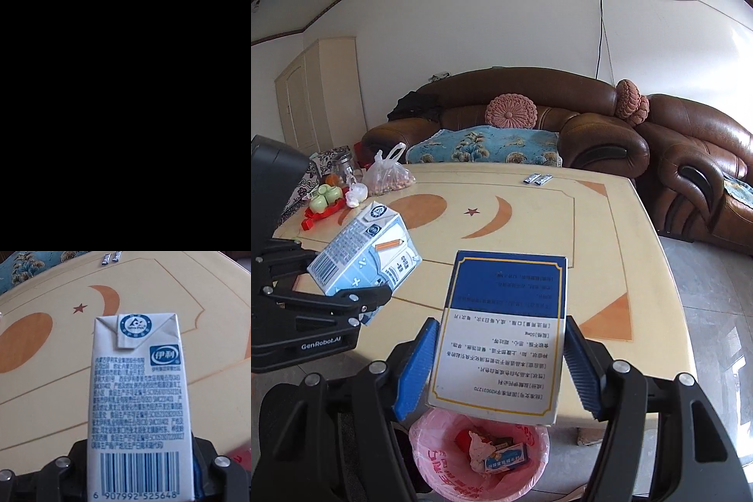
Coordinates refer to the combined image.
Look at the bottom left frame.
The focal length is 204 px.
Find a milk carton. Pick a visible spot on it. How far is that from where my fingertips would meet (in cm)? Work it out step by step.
Where the fingertips would meet: pixel (143, 427), depth ≈ 13.1 cm
Milk carton: pixel (139, 407), depth ≈ 7.6 cm
Ahead = object depth - fingertip depth = 7.6 - 13.1 = -5.5 cm
Right of the fingertips ≈ -0.2 cm
Down from the fingertips ≈ -2.3 cm
Straight-line distance = √(ahead² + right² + down²) = √((-5.5)² + (-0.2)² + (-2.3)²) = 6.0 cm
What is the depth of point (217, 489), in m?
0.065
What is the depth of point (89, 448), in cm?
7.1
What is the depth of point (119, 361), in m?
0.083
